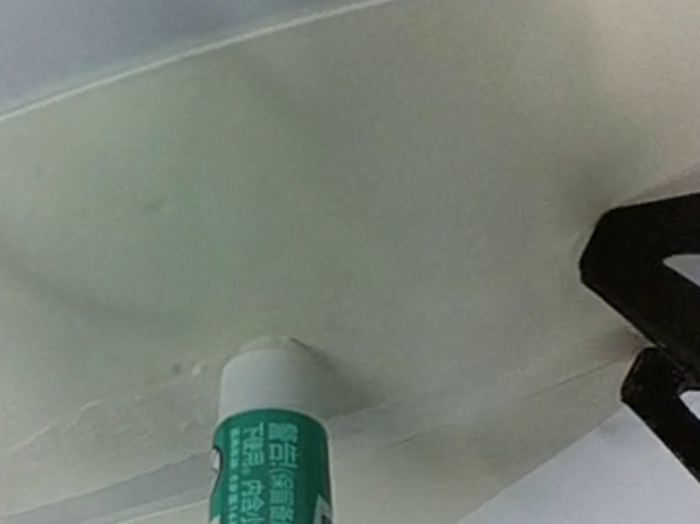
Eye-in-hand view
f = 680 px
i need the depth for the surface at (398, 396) around 14.5 cm
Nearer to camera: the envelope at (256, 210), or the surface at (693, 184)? the envelope at (256, 210)
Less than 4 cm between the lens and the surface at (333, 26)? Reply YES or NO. NO
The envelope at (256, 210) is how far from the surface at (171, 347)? around 3.1 cm
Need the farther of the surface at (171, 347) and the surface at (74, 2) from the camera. the surface at (171, 347)
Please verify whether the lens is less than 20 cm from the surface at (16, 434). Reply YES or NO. YES
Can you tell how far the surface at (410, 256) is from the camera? around 11.6 cm
